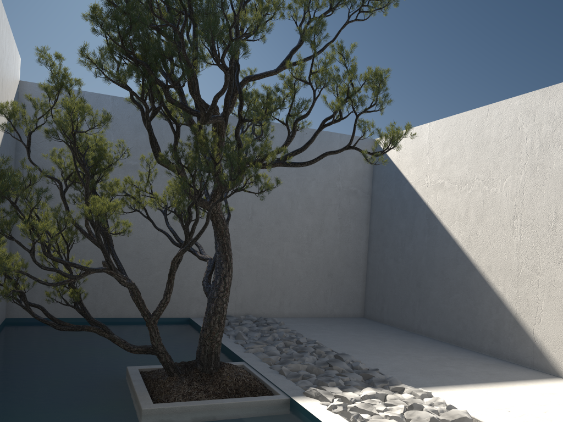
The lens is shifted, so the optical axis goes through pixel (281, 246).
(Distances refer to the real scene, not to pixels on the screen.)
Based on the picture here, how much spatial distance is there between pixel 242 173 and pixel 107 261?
38.7 inches

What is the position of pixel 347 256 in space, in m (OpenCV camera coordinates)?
(0.99, 0.16, 7.36)

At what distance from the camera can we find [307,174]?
278 inches

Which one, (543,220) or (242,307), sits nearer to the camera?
(543,220)

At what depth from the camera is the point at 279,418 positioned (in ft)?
10.2

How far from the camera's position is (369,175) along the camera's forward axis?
7.47 metres

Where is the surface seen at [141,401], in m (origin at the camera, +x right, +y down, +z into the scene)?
(-0.91, 1.00, 3.15)

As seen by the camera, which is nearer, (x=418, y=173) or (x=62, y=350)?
(x=62, y=350)

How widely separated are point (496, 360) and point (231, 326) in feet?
9.63

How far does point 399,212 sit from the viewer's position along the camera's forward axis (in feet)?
22.3

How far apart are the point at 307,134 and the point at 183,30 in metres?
4.75

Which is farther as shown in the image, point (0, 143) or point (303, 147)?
point (0, 143)

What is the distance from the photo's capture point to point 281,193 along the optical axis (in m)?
6.91

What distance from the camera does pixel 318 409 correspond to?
10.4ft

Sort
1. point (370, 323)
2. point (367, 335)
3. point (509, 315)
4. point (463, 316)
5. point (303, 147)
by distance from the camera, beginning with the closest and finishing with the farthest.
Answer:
point (303, 147)
point (509, 315)
point (463, 316)
point (367, 335)
point (370, 323)

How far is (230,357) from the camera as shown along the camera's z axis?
4628mm

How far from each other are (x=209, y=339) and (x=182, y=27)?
2.05 metres

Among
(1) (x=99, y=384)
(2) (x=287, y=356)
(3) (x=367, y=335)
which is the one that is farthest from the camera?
(3) (x=367, y=335)

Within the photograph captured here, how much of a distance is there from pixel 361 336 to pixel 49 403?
3696mm

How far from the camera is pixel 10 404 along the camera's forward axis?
3053 mm

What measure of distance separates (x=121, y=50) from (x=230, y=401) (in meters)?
2.25

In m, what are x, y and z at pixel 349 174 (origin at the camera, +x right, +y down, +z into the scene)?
(1.03, -1.08, 7.33)

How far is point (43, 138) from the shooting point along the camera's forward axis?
5.72 metres
